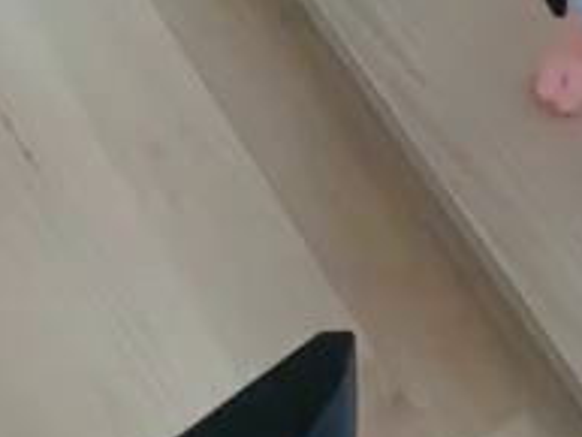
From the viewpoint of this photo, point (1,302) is 36.3 cm away.
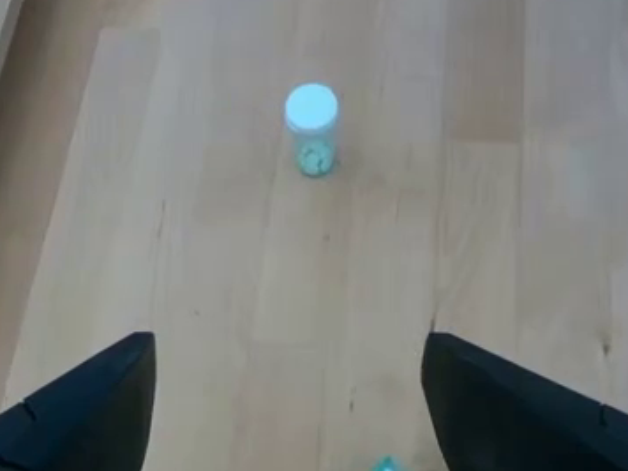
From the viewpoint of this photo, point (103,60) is 38.8 cm away.
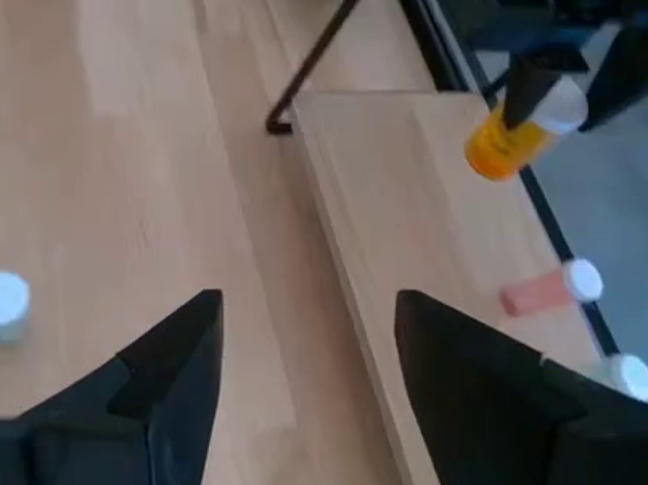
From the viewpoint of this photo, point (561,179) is 201.2 cm away.
